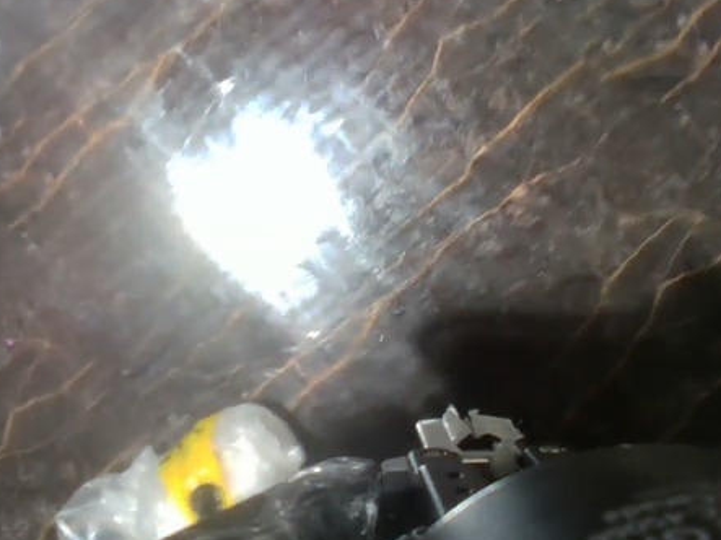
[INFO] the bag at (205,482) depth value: 27 centimeters
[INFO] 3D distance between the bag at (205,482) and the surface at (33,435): 11 centimeters
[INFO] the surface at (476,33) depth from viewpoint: 33 centimeters
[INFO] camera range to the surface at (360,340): 33 centimeters
